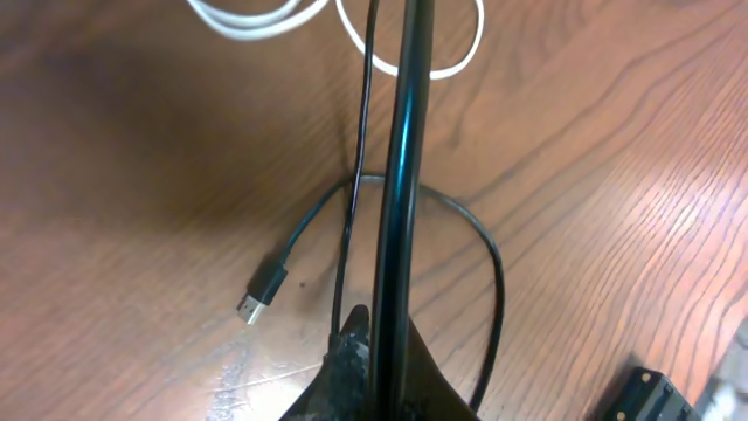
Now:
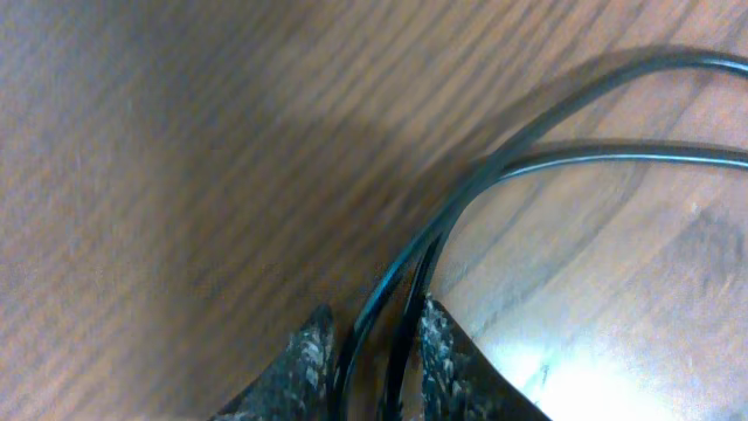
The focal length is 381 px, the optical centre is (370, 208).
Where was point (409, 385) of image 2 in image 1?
on the gripper
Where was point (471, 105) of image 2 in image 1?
[326, 143]
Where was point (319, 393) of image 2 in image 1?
on the gripper
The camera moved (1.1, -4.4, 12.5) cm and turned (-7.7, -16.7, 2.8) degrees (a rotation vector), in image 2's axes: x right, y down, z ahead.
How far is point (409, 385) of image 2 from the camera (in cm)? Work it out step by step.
Match in image 1: it moves with the camera, so can't triangulate
Depth by eye ≈ 6.1 cm
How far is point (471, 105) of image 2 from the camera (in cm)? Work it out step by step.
Match in image 1: (326, 143)
Lens distortion: small
Without the rotation = (326, 143) rotated by (7.7, 16.7, -2.8) degrees = (434, 87)
Disparity in x = 434 − 471 = -37 px
Pixels from centre = 434 − 370 = 64 px
Depth = (focal length × move right − pixels from centre × move ahead) / disparity = (381 × 1.1 − 64 × 12.5) / (-37) = (419.1 − 800) / (-37) = -380.9 / (-37) = 10.3 cm
